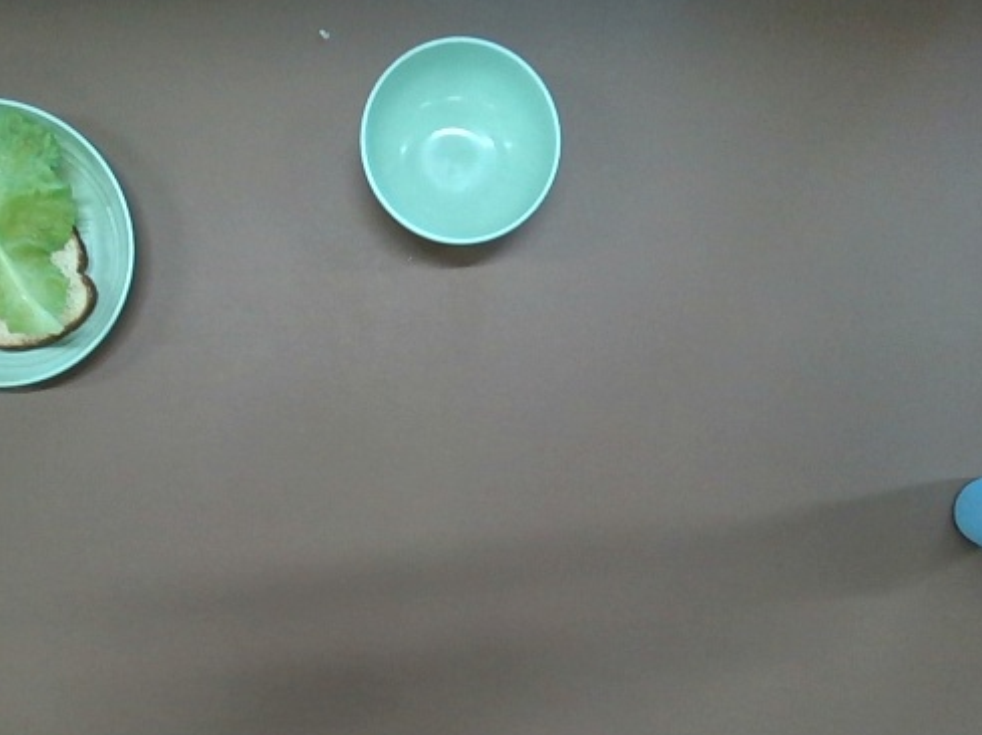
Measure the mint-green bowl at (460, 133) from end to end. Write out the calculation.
True span ~ 13.6 cm
Opposite edges: (388, 69), (532, 212)
Span in pixels = sqrt((532 - 388)**2 + (212 - 69)**2) = 203 px
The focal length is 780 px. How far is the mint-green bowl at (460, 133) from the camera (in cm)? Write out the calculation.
Depth = focal length * true span / span in pixels = 780 * 13.6 / 203 = 52.3 cm
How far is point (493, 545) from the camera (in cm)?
60.5
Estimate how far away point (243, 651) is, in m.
0.609
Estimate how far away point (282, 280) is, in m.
0.580
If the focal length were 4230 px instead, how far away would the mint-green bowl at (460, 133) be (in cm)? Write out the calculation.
Depth = focal length * true span / span in pixels = 4230 * 13.6 / 203 = 283.4 cm
